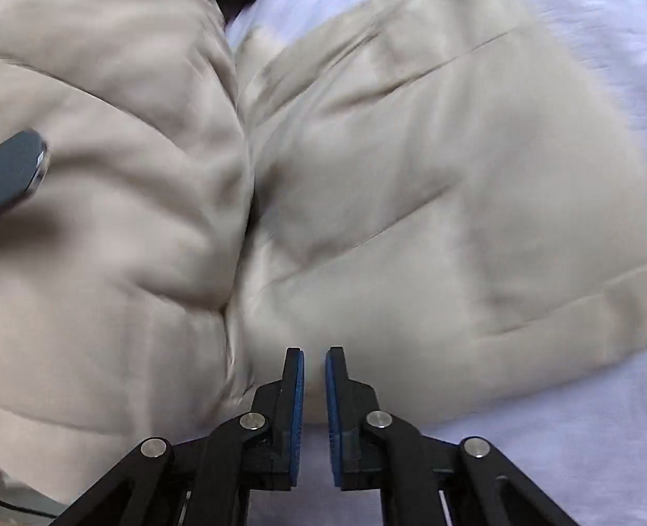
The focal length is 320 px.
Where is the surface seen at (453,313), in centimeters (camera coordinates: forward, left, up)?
(12.4, -5.4, -2.0)

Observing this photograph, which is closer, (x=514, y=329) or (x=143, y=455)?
(x=143, y=455)

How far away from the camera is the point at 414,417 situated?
12.7 cm

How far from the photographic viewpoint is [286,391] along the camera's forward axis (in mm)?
82

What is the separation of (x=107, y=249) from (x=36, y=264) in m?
0.029

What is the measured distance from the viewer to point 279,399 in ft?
0.259

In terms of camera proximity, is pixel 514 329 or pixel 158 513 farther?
pixel 514 329

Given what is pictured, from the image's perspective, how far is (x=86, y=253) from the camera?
0.304 ft

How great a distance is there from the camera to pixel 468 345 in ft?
0.395

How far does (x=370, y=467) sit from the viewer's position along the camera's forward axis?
0.187 feet

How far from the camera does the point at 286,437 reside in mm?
65

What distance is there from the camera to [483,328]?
12.0cm

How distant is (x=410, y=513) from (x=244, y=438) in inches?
1.55

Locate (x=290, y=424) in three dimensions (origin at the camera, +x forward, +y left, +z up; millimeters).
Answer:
(70, 8, -39)

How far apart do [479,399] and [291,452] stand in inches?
3.82

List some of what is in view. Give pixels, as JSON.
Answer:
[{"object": "beige puffer jacket", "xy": [424, 213]}]
